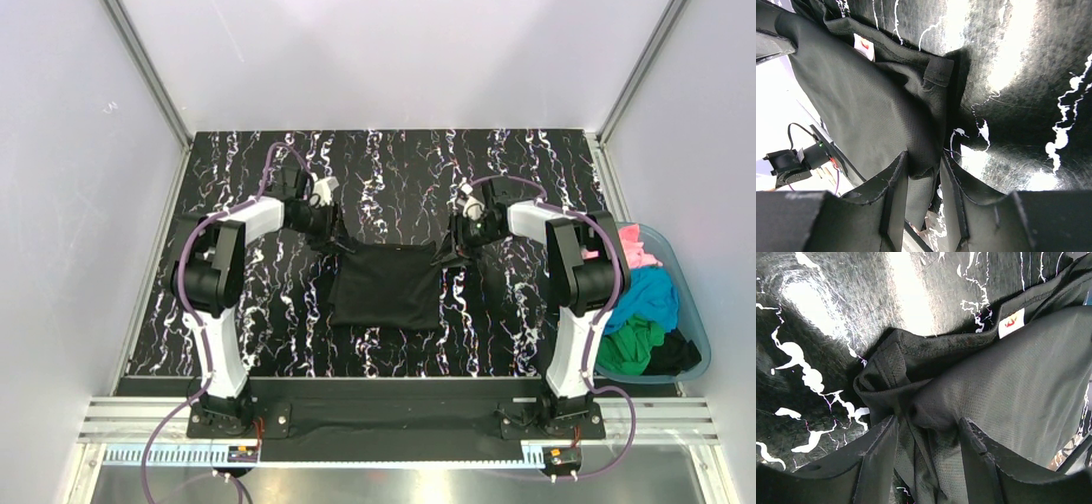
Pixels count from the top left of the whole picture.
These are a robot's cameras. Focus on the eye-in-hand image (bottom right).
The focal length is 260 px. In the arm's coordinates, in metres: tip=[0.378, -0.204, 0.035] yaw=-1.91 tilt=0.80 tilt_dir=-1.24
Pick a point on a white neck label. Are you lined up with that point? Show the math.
White neck label: pixel (1011, 323)
Spot straight below the gripper: (928, 424)
Offset right in the image ≈ 0.095 m
Offset up in the image ≈ 0.048 m
Image right, in the arm's axes = (cos(yaw), sin(yaw)) = (cos(-1.91), sin(-1.91)) = (-0.333, -0.943)
Image up, in the arm's axes = (-sin(yaw), cos(yaw)) = (0.943, -0.333)
Move = offset right * image right + offset up * image up = 0.095 * (-0.333, -0.943) + 0.048 * (0.943, -0.333) = (0.014, -0.106) m
Goal = tip + move = (0.378, -0.204) + (0.014, -0.106) = (0.392, -0.310) m
Distance to move = sqrt(0.014^2 + (-0.106)^2) = 0.107 m
Lined up (within 0.02 m)? 0.107 >= 0.02, so no
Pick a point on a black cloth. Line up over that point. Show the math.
Black cloth: pixel (1015, 376)
Spot straight below the gripper: (928, 424)
Offset right in the image ≈ 0.081 m
Offset up in the image ≈ 0.014 m
Image right, in the arm's axes = (cos(yaw), sin(yaw)) = (cos(-1.91), sin(-1.91)) = (-0.333, -0.943)
Image up, in the arm's axes = (-sin(yaw), cos(yaw)) = (0.943, -0.333)
Move = offset right * image right + offset up * image up = 0.081 * (-0.333, -0.943) + 0.014 * (0.943, -0.333) = (-0.014, -0.081) m
Goal = tip + move = (0.378, -0.204) + (-0.014, -0.081) = (0.364, -0.285) m
Distance to move = sqrt((-0.014)^2 + (-0.081)^2) = 0.082 m
Lined up before the move (within 0.02 m)? 0.082 >= 0.02, so no
